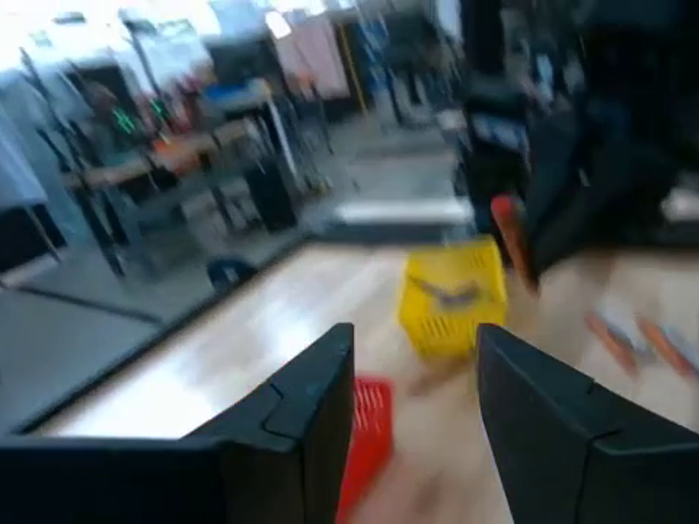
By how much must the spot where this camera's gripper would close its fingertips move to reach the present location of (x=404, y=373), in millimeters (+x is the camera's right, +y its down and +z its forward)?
(40, 95, 374)

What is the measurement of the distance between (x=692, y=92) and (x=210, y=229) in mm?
4612

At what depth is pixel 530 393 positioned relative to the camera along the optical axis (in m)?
0.073

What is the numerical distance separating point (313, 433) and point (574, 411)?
0.036 meters

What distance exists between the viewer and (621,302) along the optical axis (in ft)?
1.599

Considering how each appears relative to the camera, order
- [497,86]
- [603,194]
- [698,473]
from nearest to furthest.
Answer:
[698,473], [603,194], [497,86]

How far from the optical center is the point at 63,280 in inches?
171.91

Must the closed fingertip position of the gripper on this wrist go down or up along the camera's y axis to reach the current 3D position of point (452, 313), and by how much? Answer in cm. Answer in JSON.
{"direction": "down", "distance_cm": 3.1}

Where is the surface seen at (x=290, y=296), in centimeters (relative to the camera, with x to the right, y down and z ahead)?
(-8.9, 5.2, 72.8)

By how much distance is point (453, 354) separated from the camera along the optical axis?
48.7 cm

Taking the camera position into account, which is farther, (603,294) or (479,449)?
(603,294)

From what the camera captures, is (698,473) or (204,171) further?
(204,171)

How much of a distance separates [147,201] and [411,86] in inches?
144.78

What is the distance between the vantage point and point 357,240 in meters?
0.839

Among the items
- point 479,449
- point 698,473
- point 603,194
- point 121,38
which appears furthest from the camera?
point 121,38

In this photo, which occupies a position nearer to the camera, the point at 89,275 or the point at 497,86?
the point at 497,86

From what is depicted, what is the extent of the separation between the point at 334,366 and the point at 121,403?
0.582m

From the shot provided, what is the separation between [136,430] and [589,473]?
1.816 ft

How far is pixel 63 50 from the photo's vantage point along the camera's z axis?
3594 millimetres

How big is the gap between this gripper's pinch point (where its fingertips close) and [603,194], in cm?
15.7

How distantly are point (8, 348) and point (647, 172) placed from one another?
3.873m

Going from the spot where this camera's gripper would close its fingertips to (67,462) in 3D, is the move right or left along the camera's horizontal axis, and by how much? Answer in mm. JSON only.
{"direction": "left", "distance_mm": 37}

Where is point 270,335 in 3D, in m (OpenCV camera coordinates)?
(-0.104, 0.098, 0.634)

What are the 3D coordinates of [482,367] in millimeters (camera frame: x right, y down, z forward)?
(27, 22, 95)

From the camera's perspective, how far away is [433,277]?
1.960ft

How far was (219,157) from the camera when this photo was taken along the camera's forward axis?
412.9 cm

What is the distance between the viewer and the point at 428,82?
592.6 centimetres
